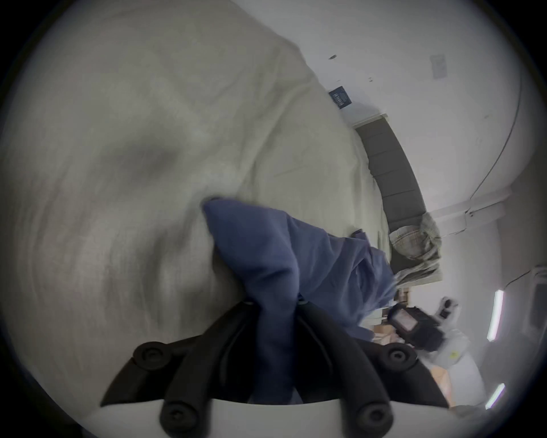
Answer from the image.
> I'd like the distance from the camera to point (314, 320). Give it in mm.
68 mm
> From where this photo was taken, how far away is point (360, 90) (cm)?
79.2 cm
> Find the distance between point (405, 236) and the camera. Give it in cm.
66.1 cm
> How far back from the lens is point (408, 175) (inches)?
28.3 in
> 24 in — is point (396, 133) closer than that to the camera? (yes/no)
no
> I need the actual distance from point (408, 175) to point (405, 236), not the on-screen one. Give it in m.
0.370 m
